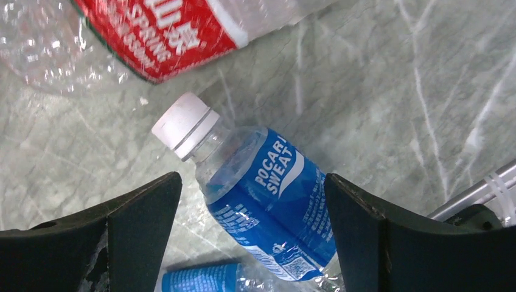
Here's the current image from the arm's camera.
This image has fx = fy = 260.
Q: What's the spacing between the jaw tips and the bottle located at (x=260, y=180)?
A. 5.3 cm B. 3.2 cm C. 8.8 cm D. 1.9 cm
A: D. 1.9 cm
